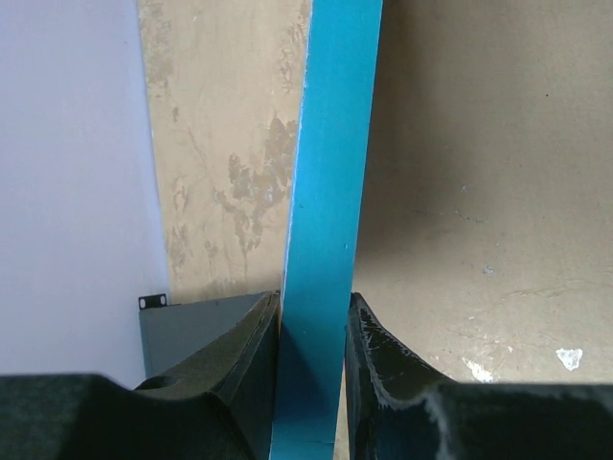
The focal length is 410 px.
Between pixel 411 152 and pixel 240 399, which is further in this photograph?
pixel 411 152

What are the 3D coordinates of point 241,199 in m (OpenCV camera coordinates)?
(-0.080, -0.038, 0.525)

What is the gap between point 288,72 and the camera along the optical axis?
0.471m

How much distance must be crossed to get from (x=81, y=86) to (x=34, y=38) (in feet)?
0.255

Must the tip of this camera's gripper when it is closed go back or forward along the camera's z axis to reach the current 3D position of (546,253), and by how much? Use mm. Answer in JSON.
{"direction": "forward", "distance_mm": 147}

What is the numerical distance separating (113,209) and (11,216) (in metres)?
0.125

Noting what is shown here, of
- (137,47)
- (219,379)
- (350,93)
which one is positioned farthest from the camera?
(137,47)

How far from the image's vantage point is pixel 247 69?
0.516 metres

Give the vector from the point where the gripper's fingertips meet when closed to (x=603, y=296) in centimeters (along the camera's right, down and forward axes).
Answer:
(20.5, 2.0, 12.3)

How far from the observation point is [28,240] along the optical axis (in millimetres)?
544

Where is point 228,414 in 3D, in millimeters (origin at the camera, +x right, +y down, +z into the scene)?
(-12, 30, 67)

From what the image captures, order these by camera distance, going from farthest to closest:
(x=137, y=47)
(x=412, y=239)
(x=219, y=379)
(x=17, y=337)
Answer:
1. (x=137, y=47)
2. (x=17, y=337)
3. (x=412, y=239)
4. (x=219, y=379)

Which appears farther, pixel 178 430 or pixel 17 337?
pixel 17 337

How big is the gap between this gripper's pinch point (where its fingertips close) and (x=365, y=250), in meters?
0.261

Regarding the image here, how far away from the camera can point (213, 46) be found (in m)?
0.563

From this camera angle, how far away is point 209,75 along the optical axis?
567mm

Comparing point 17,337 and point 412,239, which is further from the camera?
point 17,337

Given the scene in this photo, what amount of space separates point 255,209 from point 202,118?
16.7 cm

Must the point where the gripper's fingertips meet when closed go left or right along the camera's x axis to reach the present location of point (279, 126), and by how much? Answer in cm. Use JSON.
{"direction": "left", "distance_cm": 3.4}

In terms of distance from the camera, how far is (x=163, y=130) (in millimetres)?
645

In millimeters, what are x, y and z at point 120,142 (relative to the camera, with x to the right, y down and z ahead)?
(-286, -135, 656)

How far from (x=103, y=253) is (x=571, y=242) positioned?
1.896 feet

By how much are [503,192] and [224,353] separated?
28.9 cm

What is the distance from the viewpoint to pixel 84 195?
60.3cm

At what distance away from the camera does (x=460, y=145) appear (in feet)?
1.109

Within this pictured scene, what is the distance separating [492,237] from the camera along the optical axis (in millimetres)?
321

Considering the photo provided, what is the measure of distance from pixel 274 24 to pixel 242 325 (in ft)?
1.502
